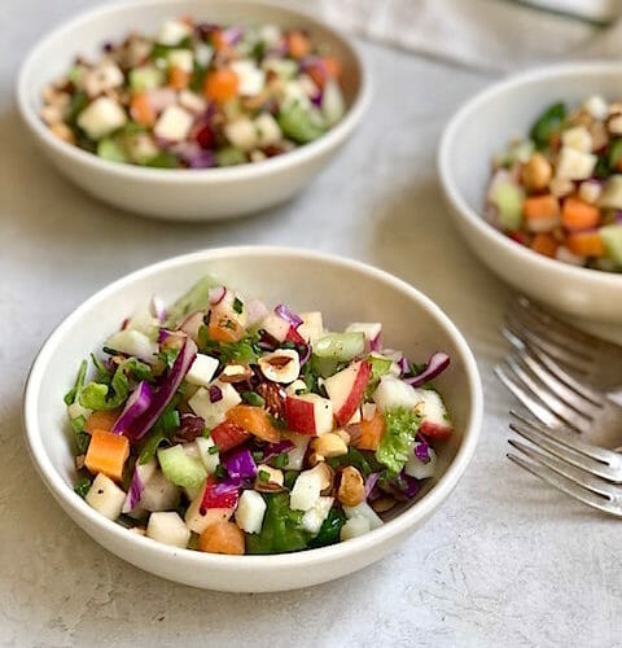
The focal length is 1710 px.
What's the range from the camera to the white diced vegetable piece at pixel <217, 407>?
It's roughly 640 millimetres from the lens.
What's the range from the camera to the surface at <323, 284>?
It's roughly 725 millimetres from the lens.
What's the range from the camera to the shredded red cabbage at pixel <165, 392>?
It's roughly 647 millimetres from the lens.
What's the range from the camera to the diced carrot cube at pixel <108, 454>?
It's roughly 639 millimetres from the lens.
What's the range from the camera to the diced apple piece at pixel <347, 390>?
It's roughly 644 millimetres from the lens.
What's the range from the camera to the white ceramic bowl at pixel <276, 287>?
It's roughly 730 millimetres from the lens.
